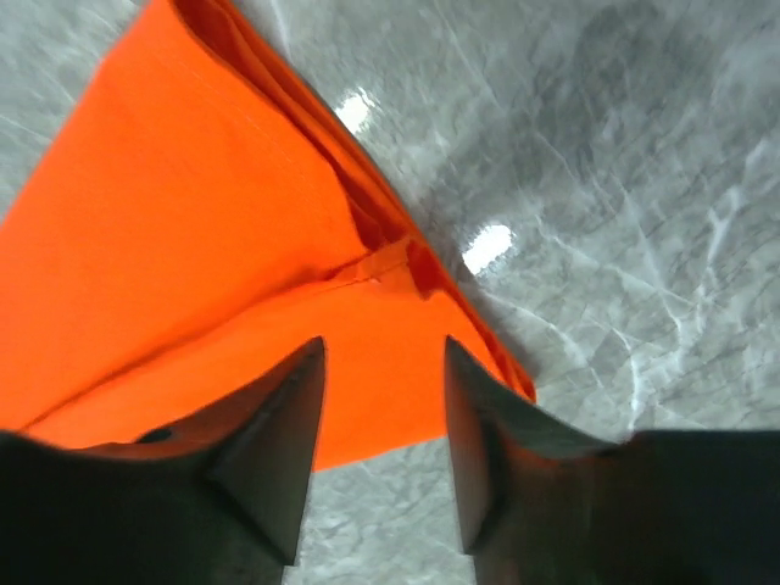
Q1. Compute the distance along the gripper's forward axis from the finger tips to the orange cloth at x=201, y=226. Use a full sentence.
A1. Only counting the approach direction, the orange cloth is forward of the fingertip plane by 6.3 centimeters.

Q2. Identify whether the orange cloth is left or right of the gripper in the image. Use a full sentence.
A2. The orange cloth lies to the gripper's left.

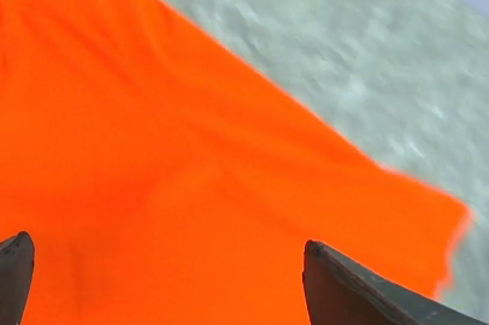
Q3. Compute the distance along the gripper's forward axis from the finger tips to the orange cloth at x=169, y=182. Use a full sentence.
A3. Only counting the approach direction, the orange cloth is forward of the fingertip plane by 16.7 centimeters.

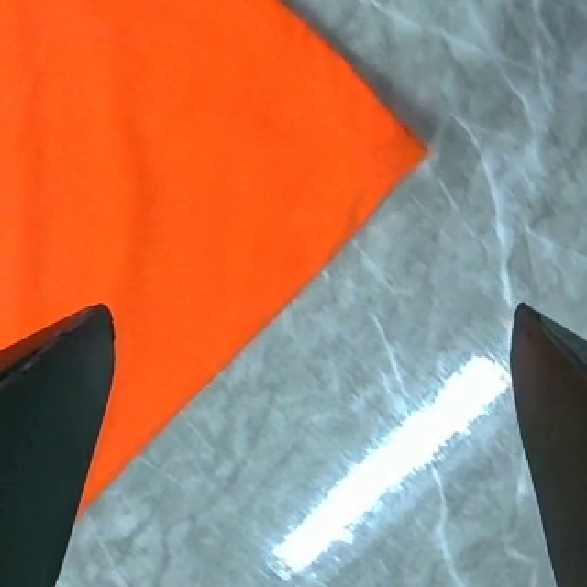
Q4. Compute the distance along the gripper's forward axis from the finger tips to the orange cloth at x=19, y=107. Use a full sentence.
A4. Only counting the approach direction, the orange cloth is forward of the fingertip plane by 13.3 centimeters.

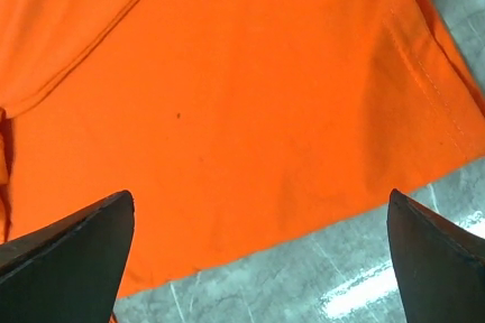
Q5. Compute the distance along the gripper's forward axis from the finger tips to the orange cloth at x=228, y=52. Use a full sentence.
A5. Only counting the approach direction, the orange cloth is forward of the fingertip plane by 15.0 centimeters.

